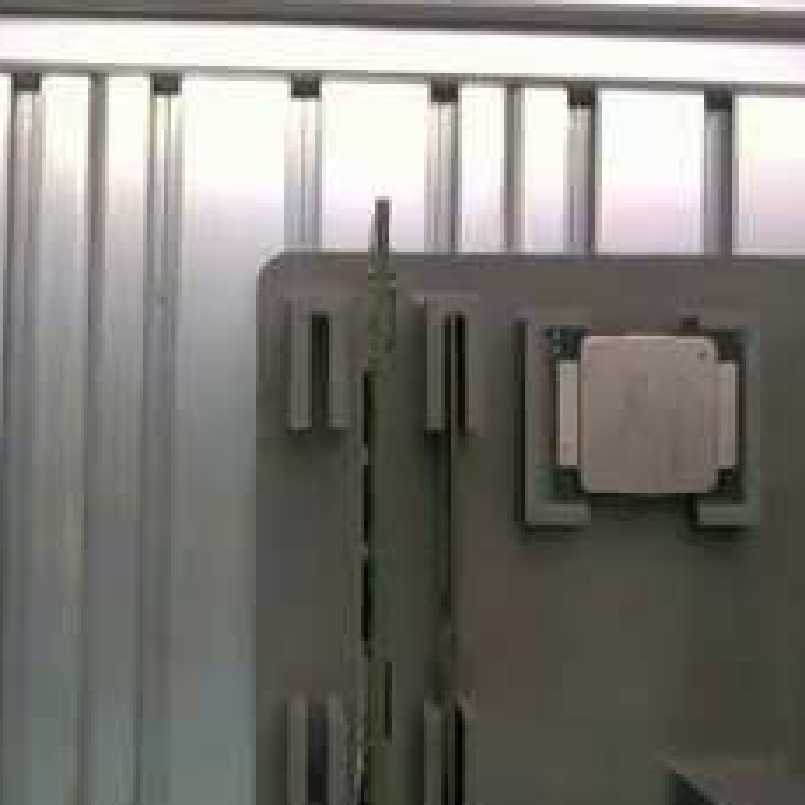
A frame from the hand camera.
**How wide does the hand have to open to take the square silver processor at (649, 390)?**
4.4 cm.

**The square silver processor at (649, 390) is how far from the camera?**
37.4 cm.

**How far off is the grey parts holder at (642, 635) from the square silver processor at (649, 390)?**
7.0 cm.

